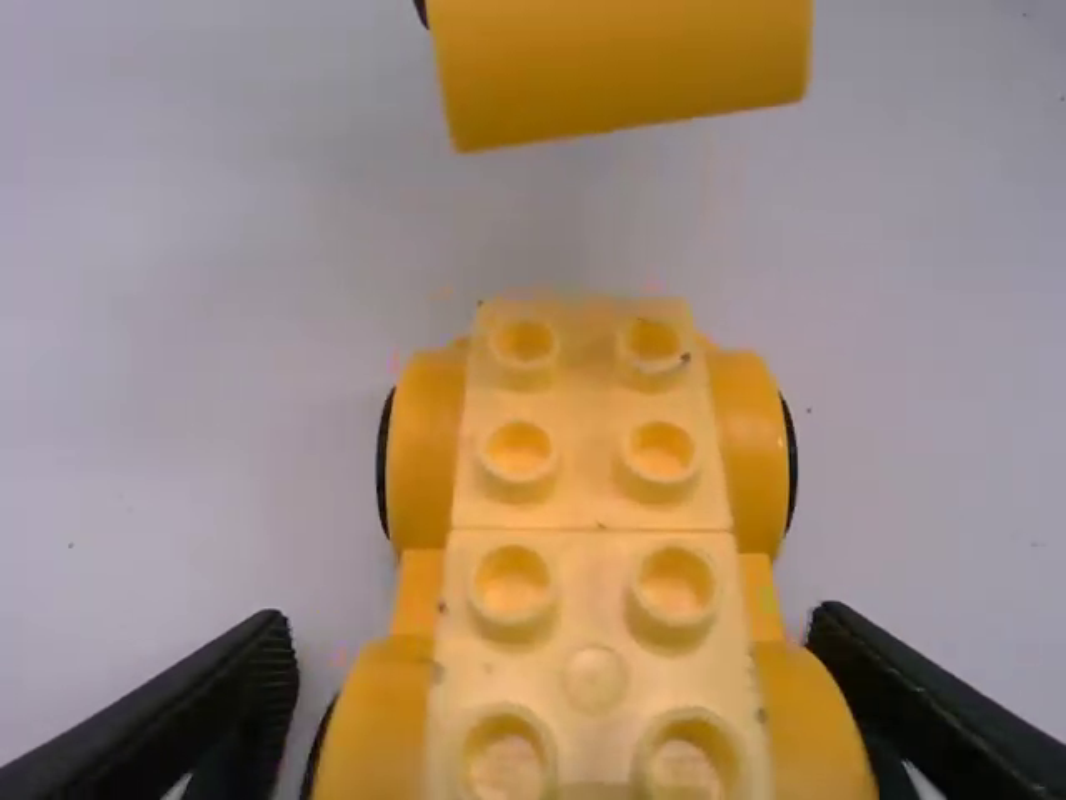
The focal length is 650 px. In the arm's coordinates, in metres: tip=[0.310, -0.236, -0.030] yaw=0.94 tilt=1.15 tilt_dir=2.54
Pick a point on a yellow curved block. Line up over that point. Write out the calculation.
Yellow curved block: at (750, 417)
Going straight down, the gripper lands at: (550, 642)
Gap right in the image: about 0.029 m
Gap up in the image: about 0.018 m
Image right, in the arm's axes = (cos(yaw), sin(yaw)) = (cos(0.94), sin(0.94)) = (0.590, 0.808)
Image up, in the arm's axes = (-sin(yaw), cos(yaw)) = (-0.808, 0.590)
Move = gap right * image right + gap up * image up = 0.029 * (0.590, 0.808) + 0.018 * (-0.808, 0.590) = (0.003, 0.034) m
Goal = tip + move = (0.310, -0.236) + (0.003, 0.034) = (0.313, -0.202) m
Distance to move = sqrt(0.003^2 + 0.034^2) = 0.034 m
Lined up before moving (within 0.02 m)? 0.034 >= 0.02, so no
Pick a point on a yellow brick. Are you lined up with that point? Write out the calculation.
Yellow brick: at (597, 679)
Going straight down, the gripper lands at: (550, 642)
Gap right in the image: about 0.006 m
Gap up in the image: about -0.015 m
Image right, in the arm's axes = (cos(yaw), sin(yaw)) = (cos(0.94), sin(0.94)) = (0.590, 0.808)
Image up, in the arm's axes = (-sin(yaw), cos(yaw)) = (-0.808, 0.590)
Move = gap right * image right + gap up * image up = 0.006 * (0.590, 0.808) + (-0.015) * (-0.808, 0.590) = (0.016, -0.004) m
Goal = tip + move = (0.310, -0.236) + (0.016, -0.004) = (0.326, -0.240) m
Distance to move = sqrt(0.016^2 + (-0.004)^2) = 0.016 m
Lined up (within 0.02 m)? 0.016 < 0.02, so yes
